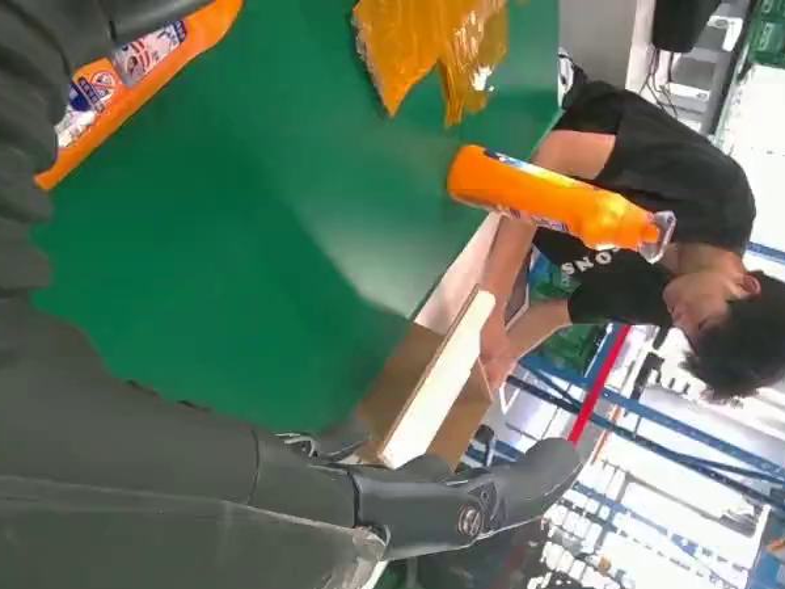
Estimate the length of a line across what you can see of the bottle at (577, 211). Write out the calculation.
Physical size ≈ 28.1 cm
Edge pixels: (451, 168), (668, 243)
Size in the image = √((668 − 451)² + (243 − 168)²) = 230 px
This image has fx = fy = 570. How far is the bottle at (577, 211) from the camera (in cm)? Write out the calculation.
Distance = focal length × physical size / size in the image = 570 × 28.1 / 230 = 69.6 cm
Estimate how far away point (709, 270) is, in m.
1.063
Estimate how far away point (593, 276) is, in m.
1.262
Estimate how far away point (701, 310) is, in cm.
102.1
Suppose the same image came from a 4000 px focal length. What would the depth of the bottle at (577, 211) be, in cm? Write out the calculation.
Distance = focal length × physical size / size in the image = 4000 × 28.1 / 230 = 488.7 cm
